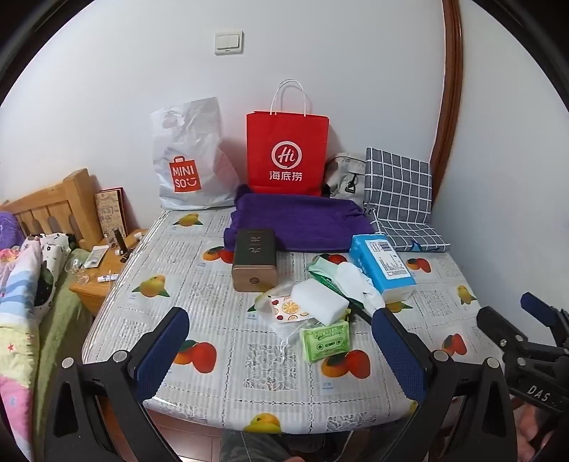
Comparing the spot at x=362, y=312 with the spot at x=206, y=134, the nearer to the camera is the spot at x=362, y=312.
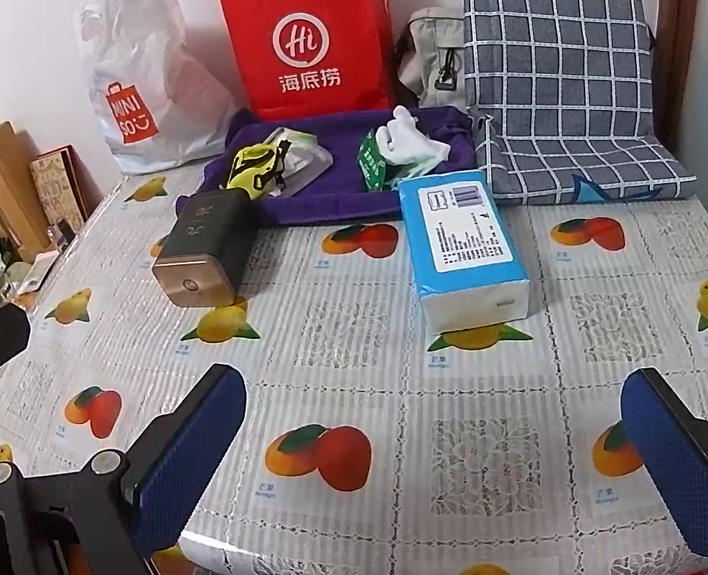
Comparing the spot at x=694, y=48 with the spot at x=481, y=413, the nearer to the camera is the spot at x=481, y=413.
